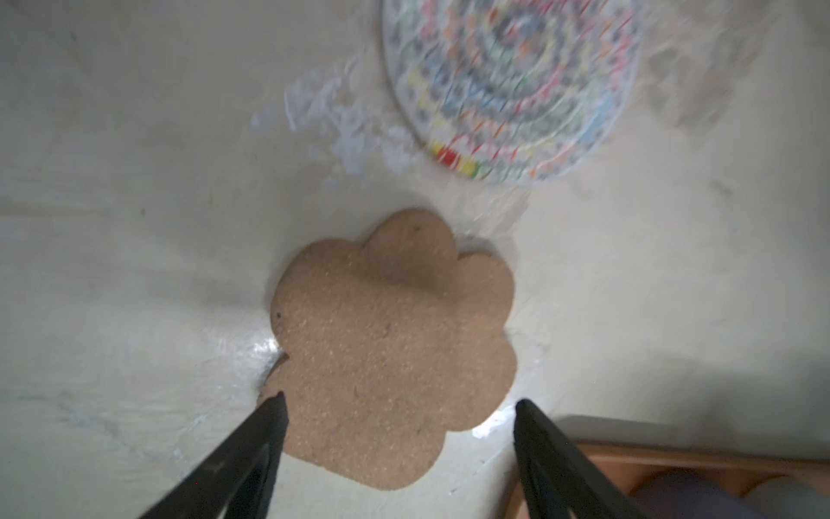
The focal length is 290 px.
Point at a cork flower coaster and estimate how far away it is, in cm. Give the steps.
Pixel: (390, 312)
Endpoints: (339, 474), (440, 219)
Size in the image = sqrt((440 - 339)^2 + (474 - 219)^2) = 274 px
True size: about 12.3 cm
Depth = focal length * true size / size in the image = 290 * 12.3 / 274 = 13.0 cm
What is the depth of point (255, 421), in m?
0.08
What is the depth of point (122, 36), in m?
0.10
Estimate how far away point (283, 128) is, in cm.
11.1
